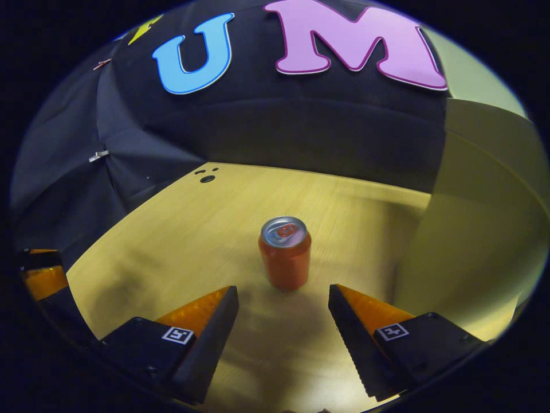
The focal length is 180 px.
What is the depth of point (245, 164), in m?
0.636
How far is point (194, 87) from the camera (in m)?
0.362
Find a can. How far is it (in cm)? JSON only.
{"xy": [283, 241], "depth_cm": 19.9}
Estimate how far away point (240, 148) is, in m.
0.561
